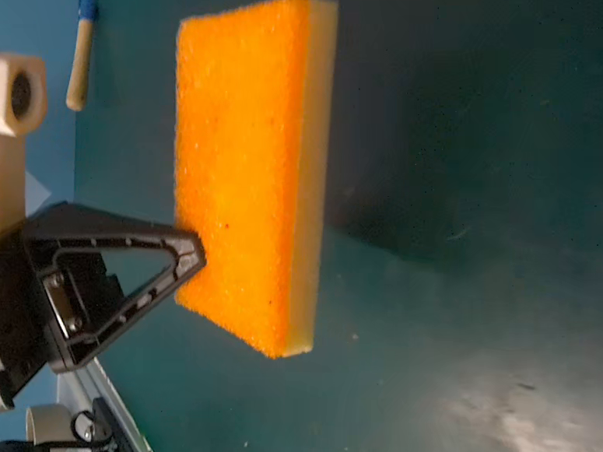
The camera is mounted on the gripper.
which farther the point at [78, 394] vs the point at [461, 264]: the point at [78, 394]
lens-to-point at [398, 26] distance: 23.1 cm
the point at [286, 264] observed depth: 19.2 cm
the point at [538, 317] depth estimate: 19.2 cm
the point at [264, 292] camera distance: 19.7 cm
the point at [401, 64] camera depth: 23.1 cm
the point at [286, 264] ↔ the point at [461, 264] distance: 6.6 cm
